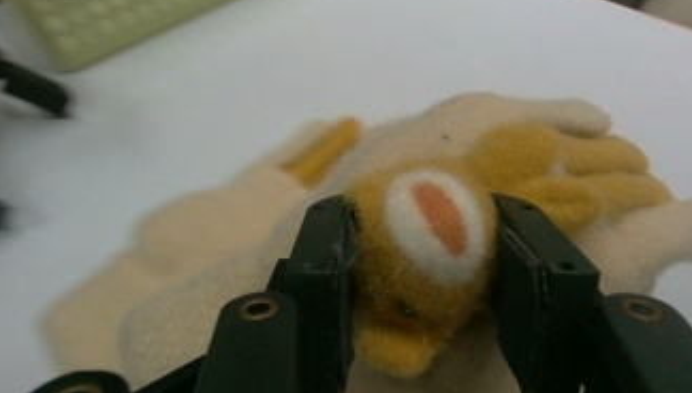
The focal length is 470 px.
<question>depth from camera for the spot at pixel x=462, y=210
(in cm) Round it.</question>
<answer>Roughly 9 cm.</answer>
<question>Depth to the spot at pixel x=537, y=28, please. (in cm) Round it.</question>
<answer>Roughly 36 cm.</answer>
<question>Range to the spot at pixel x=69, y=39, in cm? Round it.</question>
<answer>Around 35 cm.</answer>
